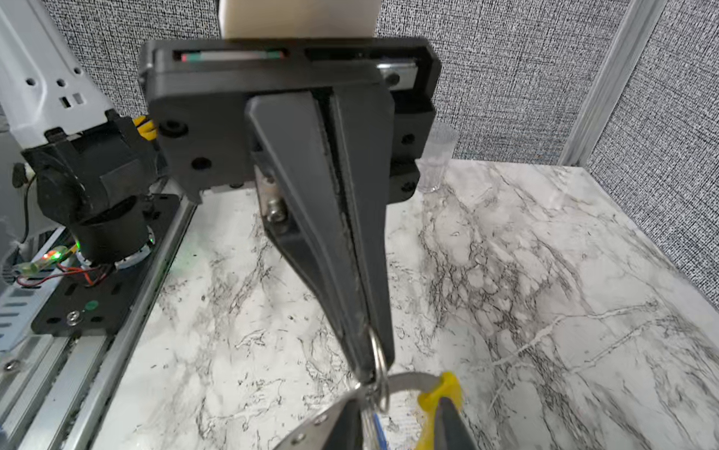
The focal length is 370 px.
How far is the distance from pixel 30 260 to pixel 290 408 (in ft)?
1.086

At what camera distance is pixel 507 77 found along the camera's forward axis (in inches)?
26.53

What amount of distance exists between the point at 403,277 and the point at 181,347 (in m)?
0.243

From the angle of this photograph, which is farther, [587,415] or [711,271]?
[711,271]

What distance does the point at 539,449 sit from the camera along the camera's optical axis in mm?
320

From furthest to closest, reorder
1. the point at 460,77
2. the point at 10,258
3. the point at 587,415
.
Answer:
the point at 460,77, the point at 10,258, the point at 587,415

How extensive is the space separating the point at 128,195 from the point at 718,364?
0.669 m

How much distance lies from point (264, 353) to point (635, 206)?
2.196 feet

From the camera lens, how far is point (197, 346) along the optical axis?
1.236 ft

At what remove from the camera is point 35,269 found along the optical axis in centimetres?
41.3

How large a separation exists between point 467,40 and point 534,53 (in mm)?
136

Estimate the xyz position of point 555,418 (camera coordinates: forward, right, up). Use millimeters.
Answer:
(340, 190, -174)

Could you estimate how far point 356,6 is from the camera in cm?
12.3

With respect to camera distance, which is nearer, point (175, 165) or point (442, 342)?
point (175, 165)

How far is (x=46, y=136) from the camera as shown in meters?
0.331

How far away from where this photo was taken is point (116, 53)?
63.3 cm

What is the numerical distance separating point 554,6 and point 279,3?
26.73 inches

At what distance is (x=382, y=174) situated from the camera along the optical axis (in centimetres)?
11.4

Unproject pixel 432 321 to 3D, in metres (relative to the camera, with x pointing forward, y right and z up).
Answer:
(0.412, 0.085, -0.102)

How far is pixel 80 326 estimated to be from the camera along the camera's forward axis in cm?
37.5

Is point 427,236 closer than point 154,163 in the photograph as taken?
No

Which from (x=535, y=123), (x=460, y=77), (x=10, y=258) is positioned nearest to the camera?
(x=10, y=258)

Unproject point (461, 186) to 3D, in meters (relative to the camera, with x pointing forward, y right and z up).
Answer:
(0.625, 0.182, 0.063)
